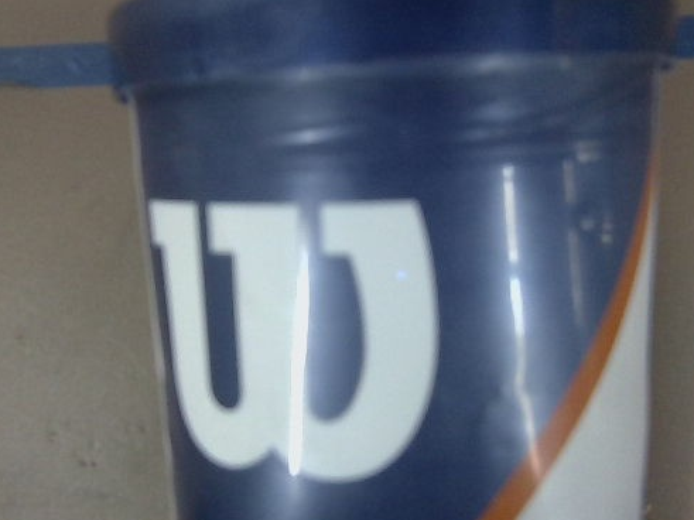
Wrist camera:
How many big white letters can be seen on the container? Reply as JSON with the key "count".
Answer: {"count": 1}
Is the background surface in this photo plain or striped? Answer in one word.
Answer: Plain
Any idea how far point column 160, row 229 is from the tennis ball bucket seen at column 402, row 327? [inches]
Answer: 1.6
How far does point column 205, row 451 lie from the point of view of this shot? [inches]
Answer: 3.9
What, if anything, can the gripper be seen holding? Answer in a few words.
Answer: Nothing; no gripper is visible
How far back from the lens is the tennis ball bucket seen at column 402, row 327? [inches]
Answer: 3.5
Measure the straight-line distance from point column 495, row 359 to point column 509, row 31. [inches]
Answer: 1.7
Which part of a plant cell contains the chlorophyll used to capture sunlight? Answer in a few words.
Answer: The chloroplasts
